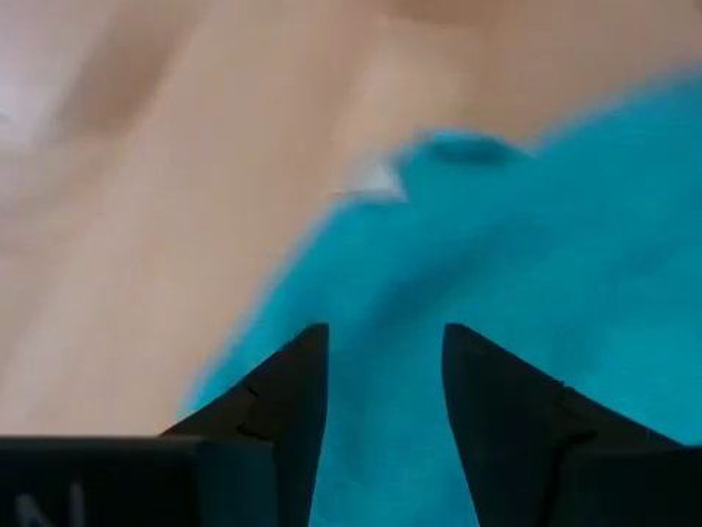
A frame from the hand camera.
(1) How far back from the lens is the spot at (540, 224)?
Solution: 6.9 in
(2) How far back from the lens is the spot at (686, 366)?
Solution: 5.9 in
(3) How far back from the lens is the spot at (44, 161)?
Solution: 8.4 in
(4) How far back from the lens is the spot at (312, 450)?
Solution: 2.8 in
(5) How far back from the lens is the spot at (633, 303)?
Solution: 6.3 in
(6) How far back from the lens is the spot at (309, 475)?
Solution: 2.8 in
